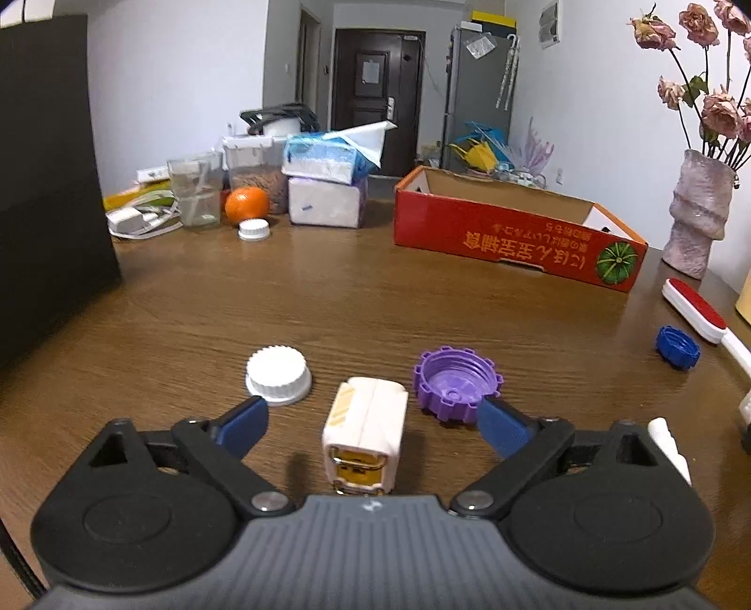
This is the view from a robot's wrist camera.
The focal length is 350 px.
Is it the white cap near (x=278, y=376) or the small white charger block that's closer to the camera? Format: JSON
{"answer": "small white charger block"}
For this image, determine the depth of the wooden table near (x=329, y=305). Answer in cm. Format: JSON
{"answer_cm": 30.4}
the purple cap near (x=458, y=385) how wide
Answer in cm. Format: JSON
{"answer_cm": 5.3}
